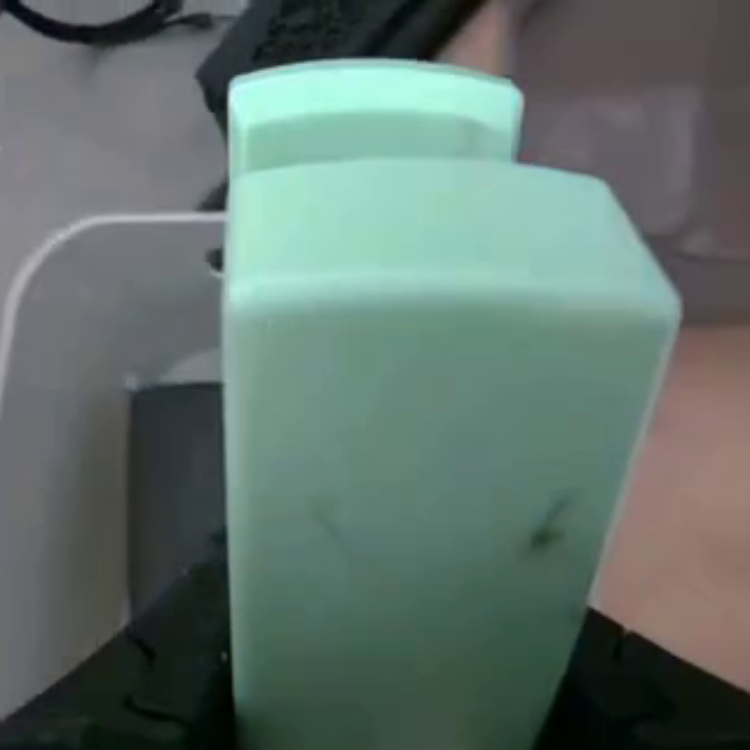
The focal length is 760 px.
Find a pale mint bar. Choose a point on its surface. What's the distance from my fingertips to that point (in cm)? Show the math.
Where the fingertips would meet: pixel (343, 563), depth ≈ 11.0 cm
Pale mint bar: pixel (451, 303), depth ≈ 4.9 cm
Ahead = object depth - fingertip depth = 4.9 - 11.0 = -6.1 cm
Right of the fingertips ≈ 0.1 cm
Down from the fingertips ≈ -2.7 cm
Total distance = sqrt(ahead^2 + right^2 + down^2) = sqrt((-6.1)^2 + 0.1^2 + (-2.7)^2) = 6.7 cm
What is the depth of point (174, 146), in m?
1.22
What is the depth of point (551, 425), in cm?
5.4
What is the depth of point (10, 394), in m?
0.18
